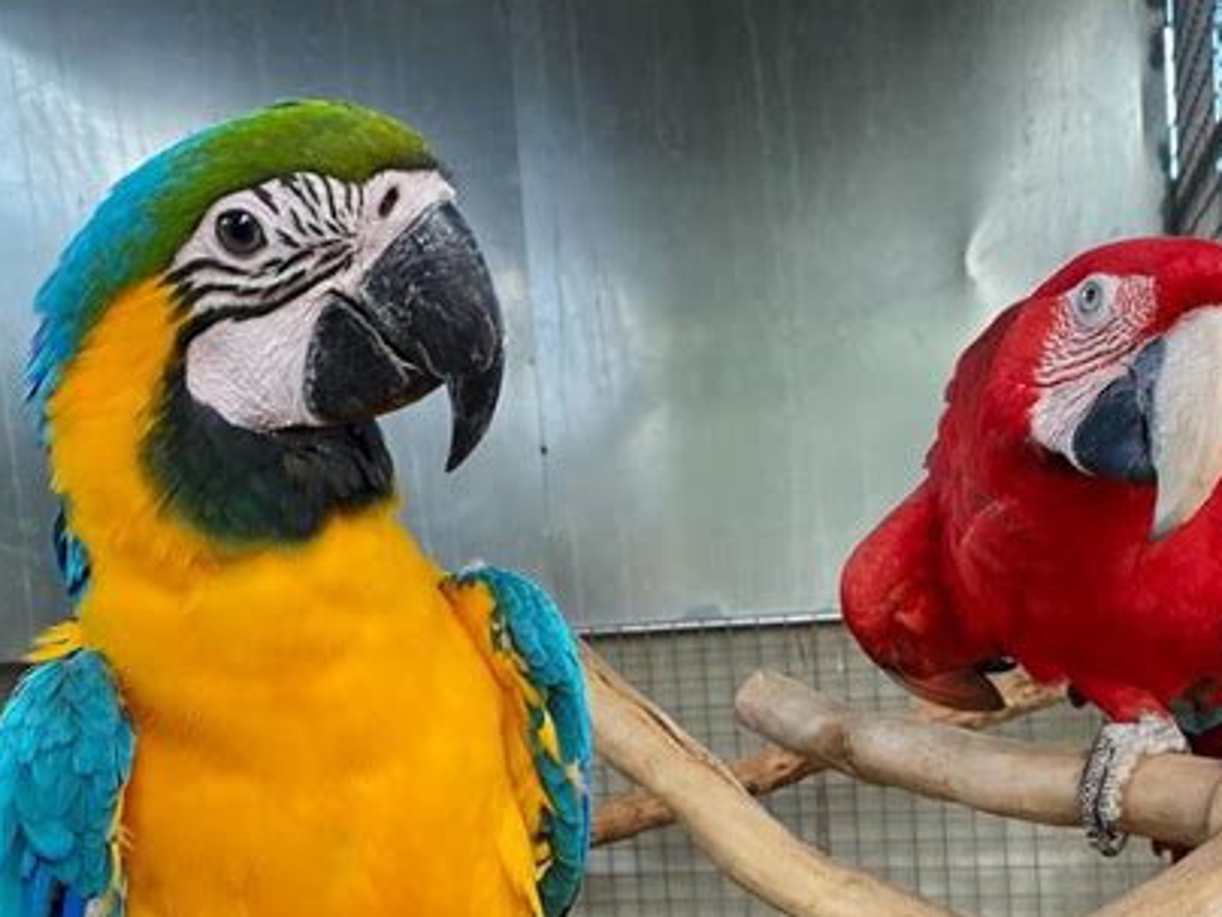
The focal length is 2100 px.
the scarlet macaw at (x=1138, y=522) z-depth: 78.5 cm.
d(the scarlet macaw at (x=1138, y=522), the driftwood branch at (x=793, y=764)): 40.4 cm.
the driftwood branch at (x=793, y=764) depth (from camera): 116.0 cm.
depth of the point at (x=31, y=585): 137.9 cm.
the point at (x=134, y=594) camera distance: 63.4 cm.
